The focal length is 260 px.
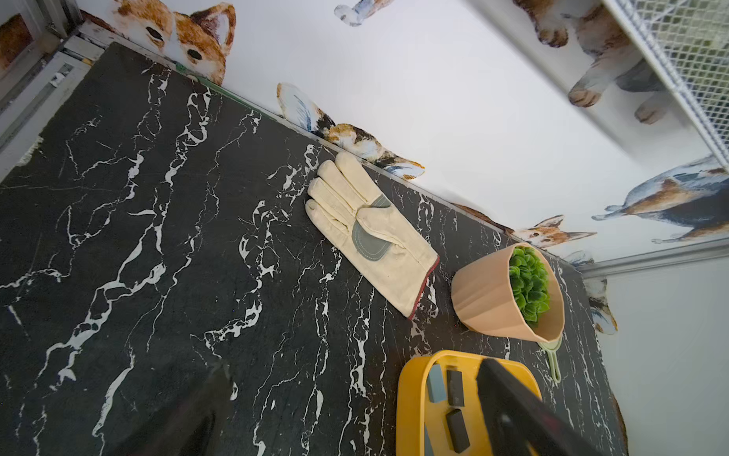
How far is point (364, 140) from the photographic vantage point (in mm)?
460

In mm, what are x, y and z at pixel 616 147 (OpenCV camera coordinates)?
(394, -118, 422)

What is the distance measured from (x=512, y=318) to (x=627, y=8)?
32.2cm

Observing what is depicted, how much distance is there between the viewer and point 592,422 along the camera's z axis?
1.902 ft

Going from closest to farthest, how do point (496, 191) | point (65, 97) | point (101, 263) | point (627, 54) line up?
point (101, 263) → point (65, 97) → point (627, 54) → point (496, 191)

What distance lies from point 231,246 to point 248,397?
15.5cm

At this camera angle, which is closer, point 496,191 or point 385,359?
point 385,359

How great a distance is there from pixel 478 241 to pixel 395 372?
32.6 cm

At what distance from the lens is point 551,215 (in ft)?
1.972

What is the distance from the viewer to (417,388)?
1.048 feet

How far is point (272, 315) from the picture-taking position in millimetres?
313

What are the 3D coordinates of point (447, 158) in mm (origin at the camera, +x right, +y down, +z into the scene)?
(149, -118, 478)

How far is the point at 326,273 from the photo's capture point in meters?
0.365

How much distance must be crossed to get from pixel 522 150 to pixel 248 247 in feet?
1.475

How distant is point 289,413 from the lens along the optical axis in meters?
0.292

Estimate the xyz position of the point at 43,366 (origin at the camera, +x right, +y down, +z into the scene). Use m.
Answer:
(-0.265, 0.107, 0.210)

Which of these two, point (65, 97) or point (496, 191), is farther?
point (496, 191)

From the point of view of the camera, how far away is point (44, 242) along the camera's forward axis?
0.230m

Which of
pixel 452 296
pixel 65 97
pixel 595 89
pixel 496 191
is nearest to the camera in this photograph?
pixel 65 97

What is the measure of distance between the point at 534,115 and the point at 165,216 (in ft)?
1.638

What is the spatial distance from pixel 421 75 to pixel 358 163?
0.149 m

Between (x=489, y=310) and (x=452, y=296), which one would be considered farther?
(x=452, y=296)

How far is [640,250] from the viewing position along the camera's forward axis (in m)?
0.697
